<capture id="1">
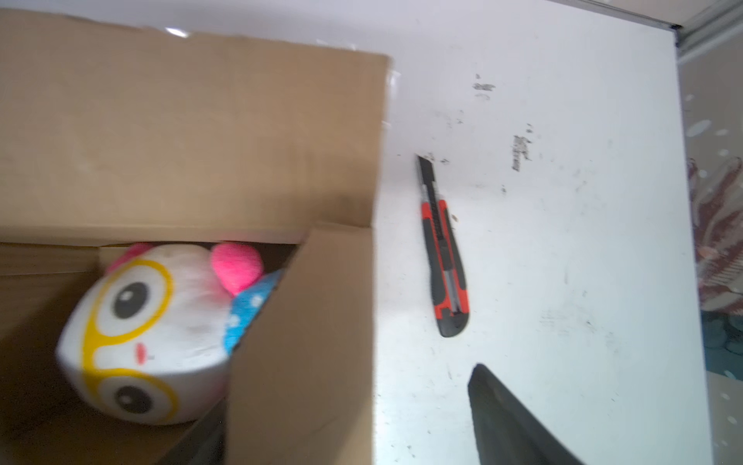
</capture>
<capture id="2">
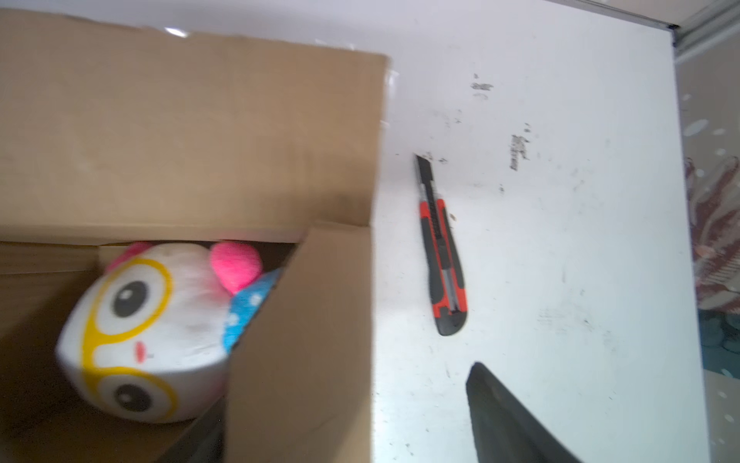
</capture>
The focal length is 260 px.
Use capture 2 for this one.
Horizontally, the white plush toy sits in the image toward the left.
